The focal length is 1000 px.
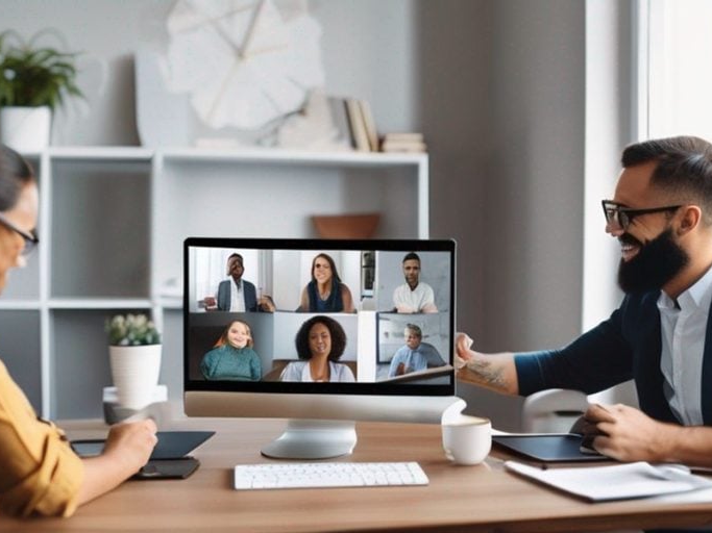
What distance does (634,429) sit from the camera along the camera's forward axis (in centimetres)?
182

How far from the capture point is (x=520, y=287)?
3.60m

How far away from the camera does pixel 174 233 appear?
12.0 feet

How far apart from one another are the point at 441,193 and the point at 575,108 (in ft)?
2.59

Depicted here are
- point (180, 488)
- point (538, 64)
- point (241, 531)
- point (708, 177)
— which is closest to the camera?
point (241, 531)

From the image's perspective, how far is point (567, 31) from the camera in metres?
3.25

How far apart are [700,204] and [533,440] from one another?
0.62 metres

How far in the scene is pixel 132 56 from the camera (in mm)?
3628

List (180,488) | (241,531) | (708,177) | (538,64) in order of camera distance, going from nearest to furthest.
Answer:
(241,531) < (180,488) < (708,177) < (538,64)

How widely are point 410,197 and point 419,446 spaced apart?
1725 mm

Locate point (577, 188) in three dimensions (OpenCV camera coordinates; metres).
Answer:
(0.70, -0.24, 3.18)

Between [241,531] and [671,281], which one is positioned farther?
[671,281]

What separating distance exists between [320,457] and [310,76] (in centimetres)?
211

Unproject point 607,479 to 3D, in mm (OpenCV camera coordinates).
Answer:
(417, 354, 1675)

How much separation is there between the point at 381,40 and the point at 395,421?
220 centimetres

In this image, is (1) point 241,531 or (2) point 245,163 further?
(2) point 245,163

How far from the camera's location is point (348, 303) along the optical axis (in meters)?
1.95

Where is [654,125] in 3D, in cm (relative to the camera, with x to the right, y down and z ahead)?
(92, -44, 313)

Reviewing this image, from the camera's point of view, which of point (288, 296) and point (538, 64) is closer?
point (288, 296)

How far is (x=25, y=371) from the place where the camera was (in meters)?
3.51

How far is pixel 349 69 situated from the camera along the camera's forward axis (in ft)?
12.4

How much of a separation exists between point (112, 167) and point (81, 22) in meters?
0.54

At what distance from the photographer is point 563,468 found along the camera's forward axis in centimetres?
179
